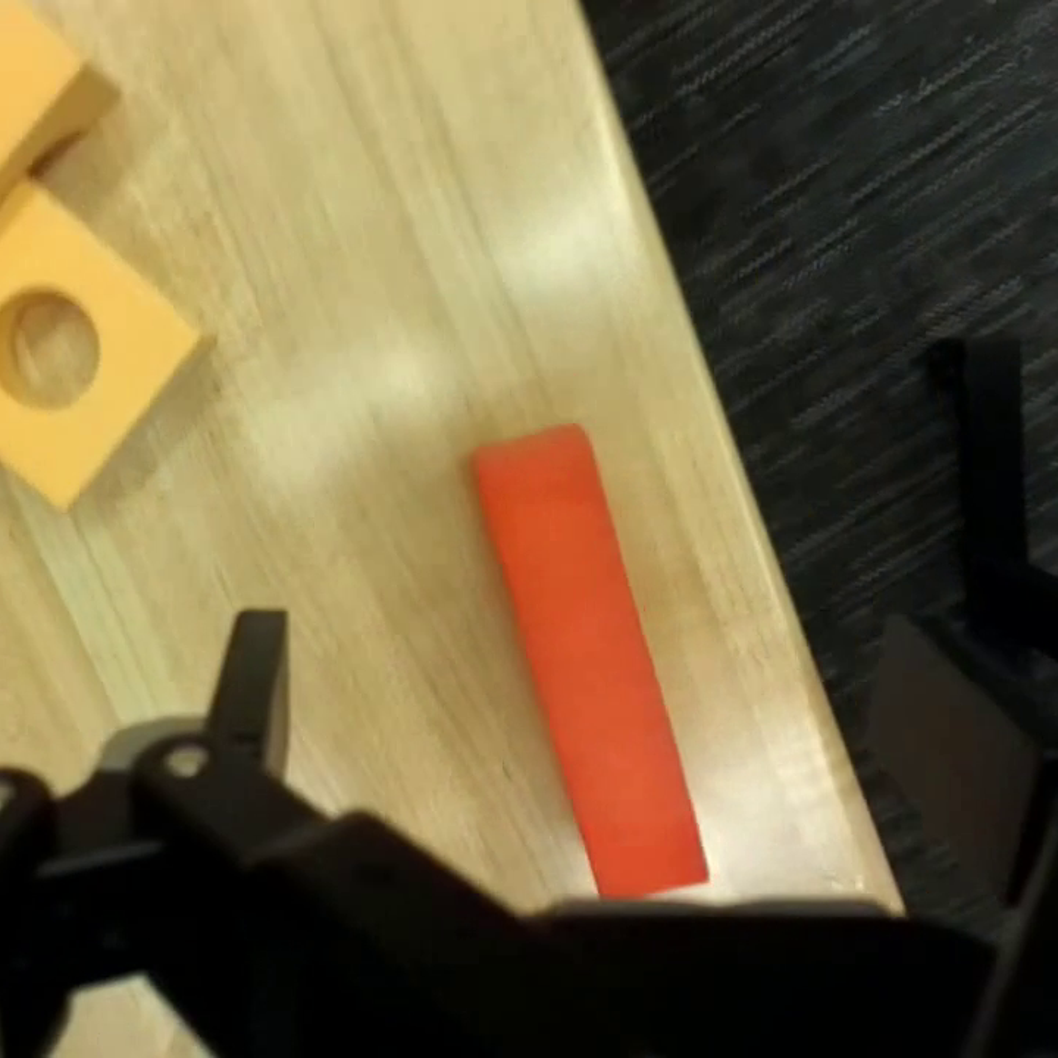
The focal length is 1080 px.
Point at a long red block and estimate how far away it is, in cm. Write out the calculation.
Location: (538, 475)
Endpoints: (533, 681), (647, 648)
Span in the image = sqrt((647 - 533)^2 + (681 - 648)^2) = 119 px
True span ≈ 3.7 cm
Depth = focal length * true span / span in the image = 1080 * 3.7 / 119 = 33.6 cm
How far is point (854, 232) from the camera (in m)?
1.330
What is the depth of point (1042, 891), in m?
0.089
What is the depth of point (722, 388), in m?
1.383
